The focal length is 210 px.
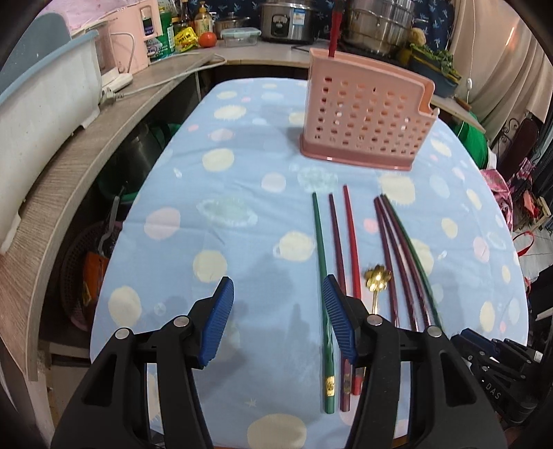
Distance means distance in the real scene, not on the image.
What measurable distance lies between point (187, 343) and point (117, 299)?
0.588 ft

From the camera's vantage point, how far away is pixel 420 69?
1.640ft

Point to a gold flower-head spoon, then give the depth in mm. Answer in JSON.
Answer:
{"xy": [377, 276], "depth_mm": 193}

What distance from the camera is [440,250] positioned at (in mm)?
216

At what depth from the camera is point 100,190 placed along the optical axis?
44.4 cm

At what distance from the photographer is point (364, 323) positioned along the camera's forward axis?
0.07 m

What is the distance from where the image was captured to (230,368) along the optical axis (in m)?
0.15

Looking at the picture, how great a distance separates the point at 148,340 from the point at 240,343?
0.12 metres

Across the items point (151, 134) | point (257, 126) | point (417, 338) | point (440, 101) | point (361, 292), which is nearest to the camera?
point (417, 338)

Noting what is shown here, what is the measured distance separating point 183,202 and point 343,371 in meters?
0.25

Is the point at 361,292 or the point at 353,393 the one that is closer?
the point at 353,393

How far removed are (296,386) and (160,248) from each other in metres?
0.19

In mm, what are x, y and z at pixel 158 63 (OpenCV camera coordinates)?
(-363, -493, 434)

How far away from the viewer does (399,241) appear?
22.3 cm

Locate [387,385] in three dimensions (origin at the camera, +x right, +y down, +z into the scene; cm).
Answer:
(3.2, 4.7, 4.2)

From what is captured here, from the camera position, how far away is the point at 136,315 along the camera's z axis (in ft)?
0.55

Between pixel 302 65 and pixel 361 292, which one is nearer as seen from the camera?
pixel 361 292

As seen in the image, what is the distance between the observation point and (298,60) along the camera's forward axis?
48.5 centimetres
